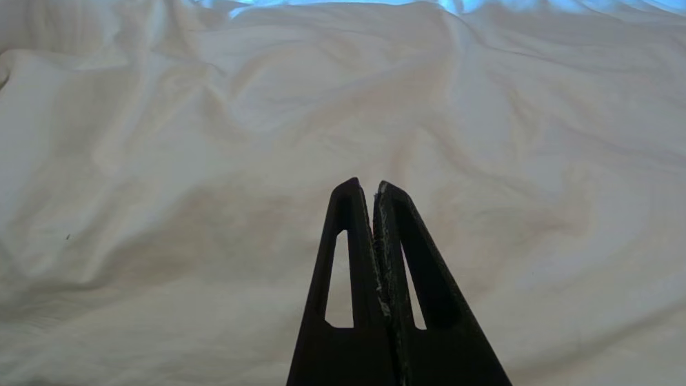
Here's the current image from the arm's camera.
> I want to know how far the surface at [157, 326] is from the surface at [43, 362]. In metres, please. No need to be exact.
approx. 0.10 m
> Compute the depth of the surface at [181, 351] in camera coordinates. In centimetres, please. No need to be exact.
approx. 27 cm
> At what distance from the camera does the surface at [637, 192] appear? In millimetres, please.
approx. 304 mm
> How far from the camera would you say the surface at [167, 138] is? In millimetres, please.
approx. 320 mm
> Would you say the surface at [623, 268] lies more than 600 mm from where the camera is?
no
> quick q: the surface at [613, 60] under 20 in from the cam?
yes
